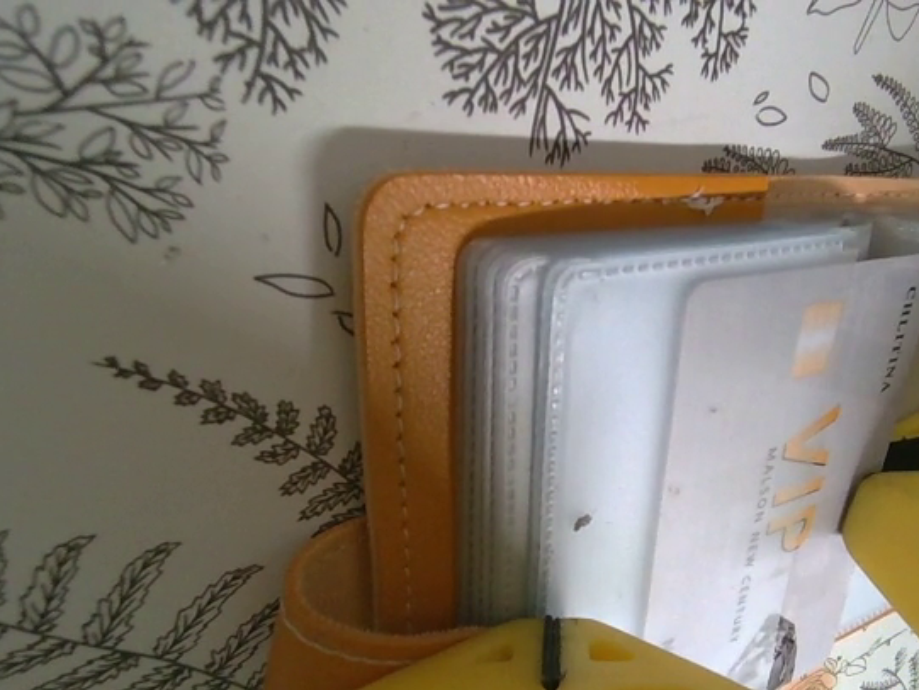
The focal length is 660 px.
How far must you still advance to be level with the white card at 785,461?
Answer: 2.1cm.
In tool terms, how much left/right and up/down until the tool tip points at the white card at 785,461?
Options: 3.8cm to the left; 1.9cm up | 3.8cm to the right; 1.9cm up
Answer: 3.8cm to the right; 1.9cm up
